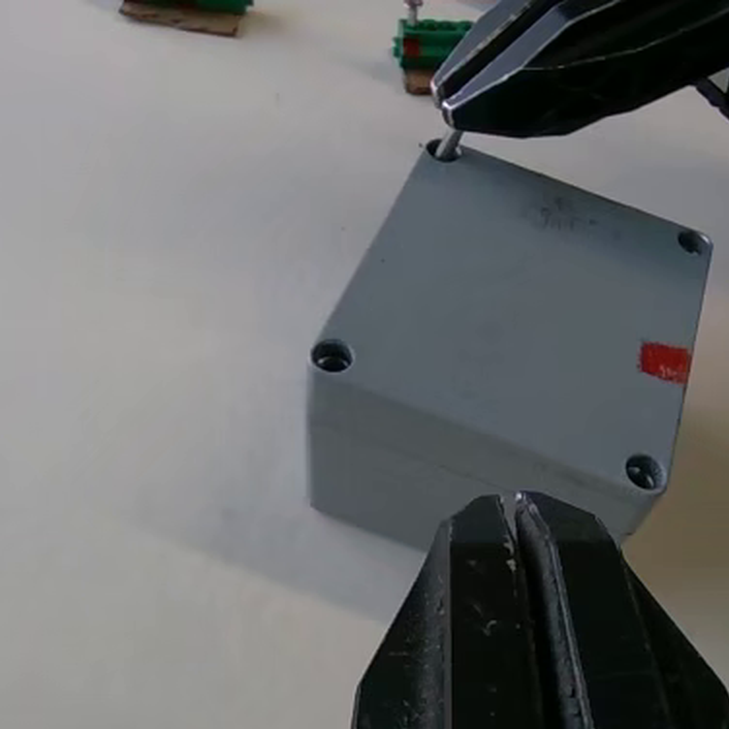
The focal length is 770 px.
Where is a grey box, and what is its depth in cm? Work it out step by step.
Position in the image: (505, 348)
Edge pixels: (336, 308), (676, 433)
Apparent size = √((676 − 336)² + (433 − 308)²) = 362 px
True size ≈ 7.0 cm
Depth = focal length × true size / apparent size = 770 × 7.0 / 362 = 14.9 cm
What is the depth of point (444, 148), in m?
0.170
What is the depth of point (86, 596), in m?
0.164
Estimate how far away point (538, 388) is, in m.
0.146
